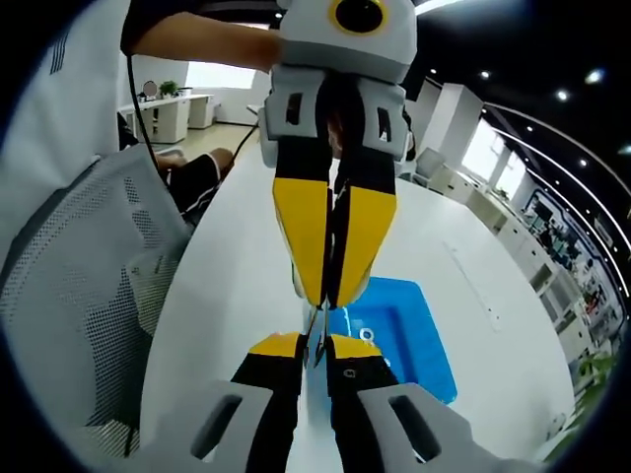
- The point at (433, 252) is how far from the camera? Round it.
- 44 centimeters
- Which one is less deep in the scene, the point at (251, 392) or the point at (481, 255)?
- the point at (251, 392)
- Determine whether the point at (455, 243) is positioned at a distance of less than 120 centimeters from the camera.
- yes
- what is distance of the point at (430, 326) to the camera
Round it.
- 21 centimeters
- Estimate depth: the point at (490, 197). Round it.
- 229 centimeters
- Is the point at (434, 98) less than 600 centimeters from the camera?
- yes
- What's the as-the-crow-flies distance from the point at (434, 98) to the point at (251, 392)? Round it.
- 525 centimeters
